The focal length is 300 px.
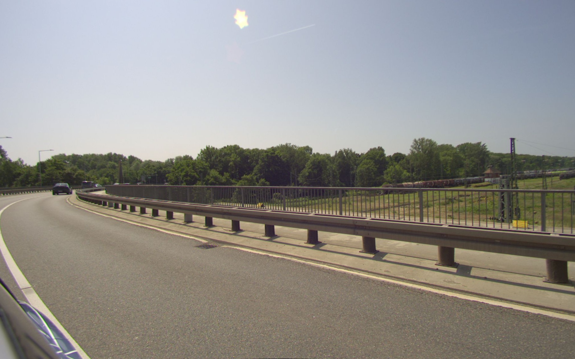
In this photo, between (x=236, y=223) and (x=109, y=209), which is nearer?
(x=236, y=223)

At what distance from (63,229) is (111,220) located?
89.8 inches

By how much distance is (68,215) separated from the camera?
1503 cm

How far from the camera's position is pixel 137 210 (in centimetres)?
1503

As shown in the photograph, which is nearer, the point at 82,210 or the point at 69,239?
the point at 69,239

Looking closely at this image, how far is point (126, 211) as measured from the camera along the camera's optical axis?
48.1 ft

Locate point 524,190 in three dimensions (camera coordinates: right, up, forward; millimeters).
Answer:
(5019, -234, 6215)

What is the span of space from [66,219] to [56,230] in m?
3.70

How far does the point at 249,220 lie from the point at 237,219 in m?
0.49

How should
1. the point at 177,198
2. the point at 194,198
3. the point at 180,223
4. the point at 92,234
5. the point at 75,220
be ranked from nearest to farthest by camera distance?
the point at 92,234 → the point at 180,223 → the point at 75,220 → the point at 194,198 → the point at 177,198

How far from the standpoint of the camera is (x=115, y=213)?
14159mm

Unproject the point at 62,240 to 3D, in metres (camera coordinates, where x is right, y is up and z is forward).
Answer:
(-5.92, -1.61, 8.02)

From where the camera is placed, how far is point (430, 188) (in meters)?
7.39

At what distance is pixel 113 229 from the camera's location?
988 cm

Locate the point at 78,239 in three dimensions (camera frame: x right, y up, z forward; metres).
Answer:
(-5.56, -1.62, 8.13)

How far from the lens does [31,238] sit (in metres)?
8.27

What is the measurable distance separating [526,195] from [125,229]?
11.0m

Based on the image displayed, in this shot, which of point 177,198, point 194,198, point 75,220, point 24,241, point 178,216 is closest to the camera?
point 24,241

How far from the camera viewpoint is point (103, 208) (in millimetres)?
16767

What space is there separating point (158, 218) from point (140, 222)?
27.2 inches

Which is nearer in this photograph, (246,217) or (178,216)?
(246,217)

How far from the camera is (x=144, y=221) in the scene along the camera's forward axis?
443 inches

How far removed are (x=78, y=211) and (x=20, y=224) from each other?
604 cm
